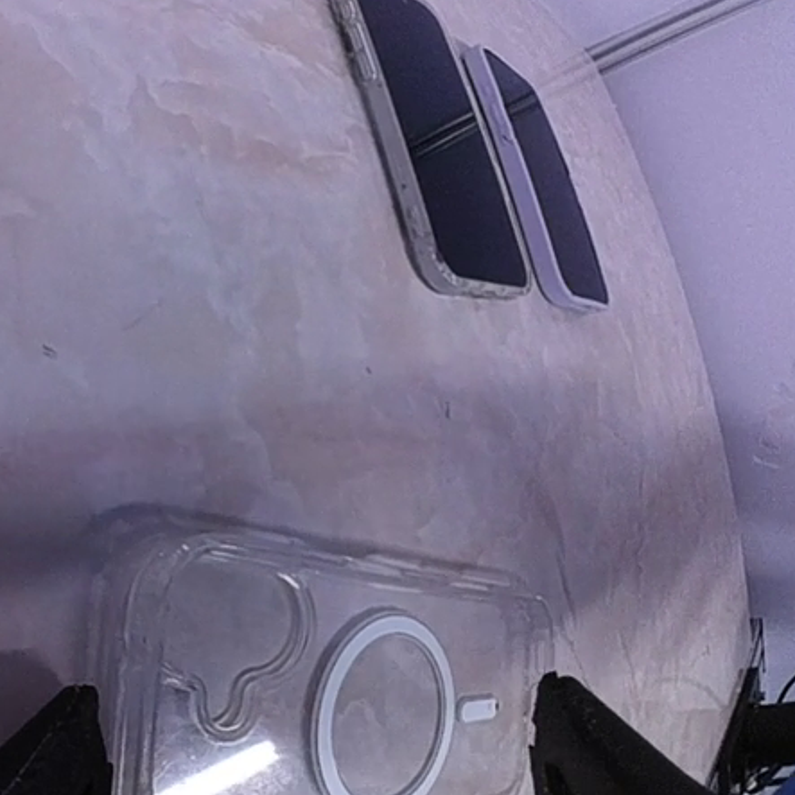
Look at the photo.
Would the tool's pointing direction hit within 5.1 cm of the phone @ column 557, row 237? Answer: No.
